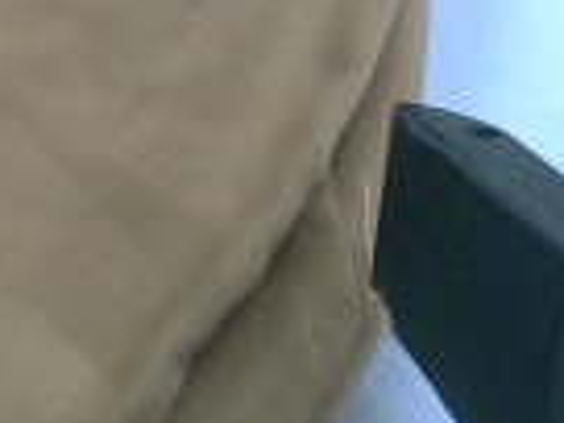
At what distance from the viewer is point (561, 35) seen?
168 mm

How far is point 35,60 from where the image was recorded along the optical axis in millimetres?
158

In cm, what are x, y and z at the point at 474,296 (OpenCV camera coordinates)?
(1.7, 0.8, 9.0)

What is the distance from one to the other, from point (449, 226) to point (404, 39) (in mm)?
79

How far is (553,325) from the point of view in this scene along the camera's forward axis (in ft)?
0.263

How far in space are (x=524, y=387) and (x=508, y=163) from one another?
0.068ft

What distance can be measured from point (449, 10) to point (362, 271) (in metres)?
0.058

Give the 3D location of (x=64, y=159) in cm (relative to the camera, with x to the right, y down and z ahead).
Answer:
(-3.7, -0.9, 15.1)

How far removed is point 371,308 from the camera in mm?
134

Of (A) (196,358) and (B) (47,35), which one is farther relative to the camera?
(B) (47,35)

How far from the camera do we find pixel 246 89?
0.521 feet

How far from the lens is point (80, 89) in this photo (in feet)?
0.513

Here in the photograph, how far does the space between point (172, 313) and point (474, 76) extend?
0.067 m

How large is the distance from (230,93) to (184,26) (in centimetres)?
1.6

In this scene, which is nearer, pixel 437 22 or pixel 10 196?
pixel 10 196

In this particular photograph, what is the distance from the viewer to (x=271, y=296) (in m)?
0.139

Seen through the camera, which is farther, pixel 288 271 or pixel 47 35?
pixel 47 35

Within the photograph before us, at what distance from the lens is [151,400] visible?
0.437ft

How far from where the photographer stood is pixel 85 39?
16.0 centimetres

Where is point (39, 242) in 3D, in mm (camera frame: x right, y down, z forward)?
(-39, 5, 144)
